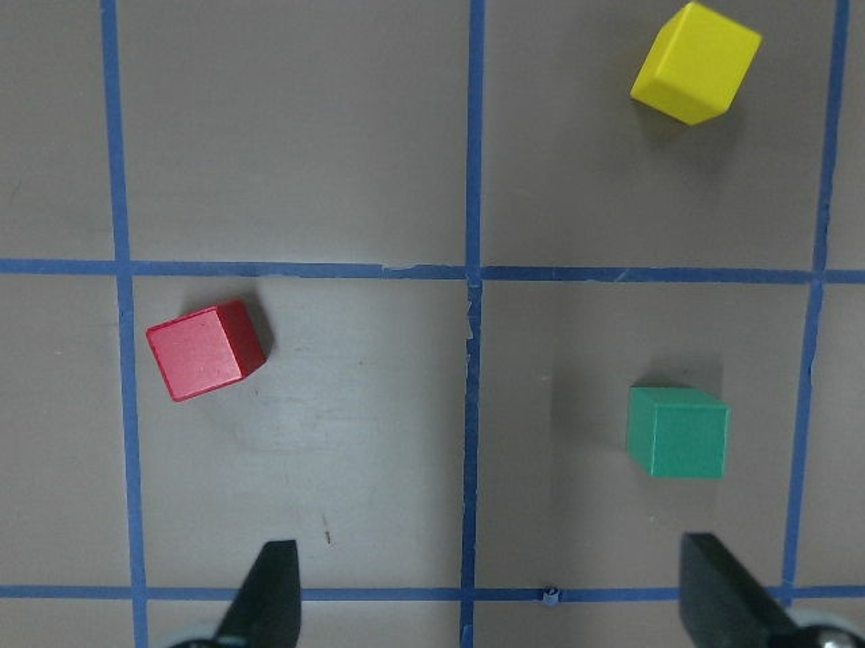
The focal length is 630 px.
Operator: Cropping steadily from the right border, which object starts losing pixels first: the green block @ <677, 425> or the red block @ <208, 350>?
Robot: the green block
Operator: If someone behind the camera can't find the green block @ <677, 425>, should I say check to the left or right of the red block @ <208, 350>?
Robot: right
